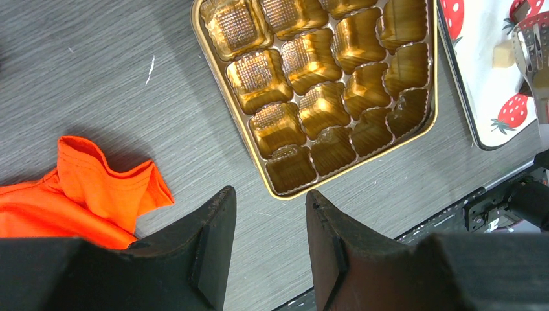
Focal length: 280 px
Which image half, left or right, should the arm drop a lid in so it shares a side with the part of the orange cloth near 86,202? left
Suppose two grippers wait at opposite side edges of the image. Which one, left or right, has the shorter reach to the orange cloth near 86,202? left
